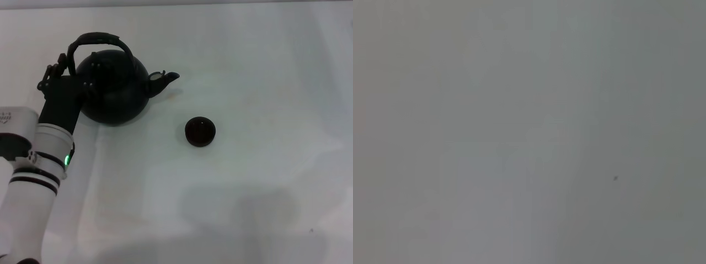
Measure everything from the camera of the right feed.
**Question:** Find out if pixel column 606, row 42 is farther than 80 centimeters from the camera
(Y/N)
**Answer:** N

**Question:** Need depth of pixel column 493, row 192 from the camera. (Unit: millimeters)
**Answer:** Its depth is about 429 millimeters.

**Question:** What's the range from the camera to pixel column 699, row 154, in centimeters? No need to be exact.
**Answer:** The camera is 44 centimeters from pixel column 699, row 154.

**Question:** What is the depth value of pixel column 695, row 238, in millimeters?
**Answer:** About 444 millimeters.

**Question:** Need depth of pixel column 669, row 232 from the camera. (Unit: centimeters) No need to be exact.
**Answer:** Looks like 44 centimeters.

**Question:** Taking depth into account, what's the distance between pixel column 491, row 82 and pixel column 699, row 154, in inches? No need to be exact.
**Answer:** That's roughly 6 inches.

